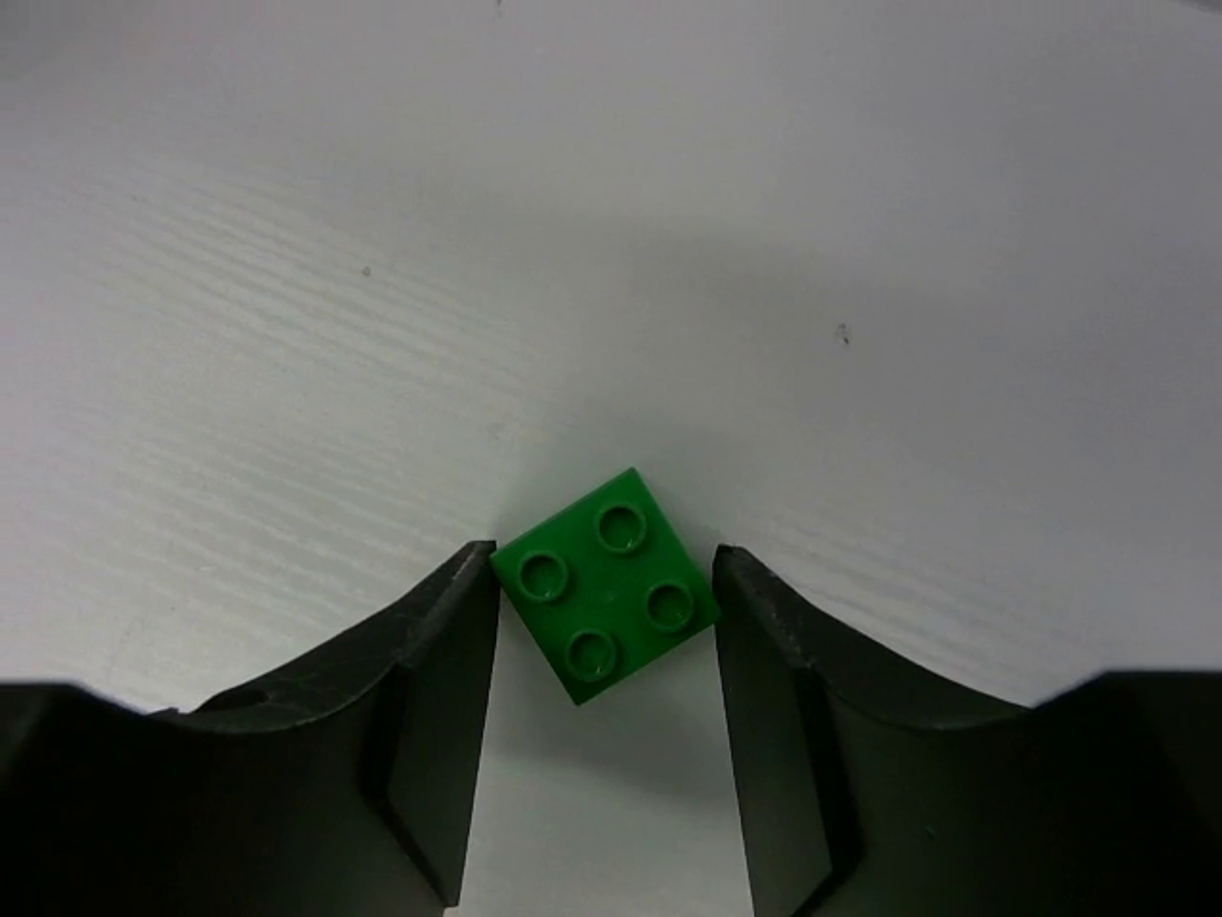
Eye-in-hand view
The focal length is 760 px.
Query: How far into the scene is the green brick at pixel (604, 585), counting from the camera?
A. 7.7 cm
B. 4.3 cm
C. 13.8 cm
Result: C
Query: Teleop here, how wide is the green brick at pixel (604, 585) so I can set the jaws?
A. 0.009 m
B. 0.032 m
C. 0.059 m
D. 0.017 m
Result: B
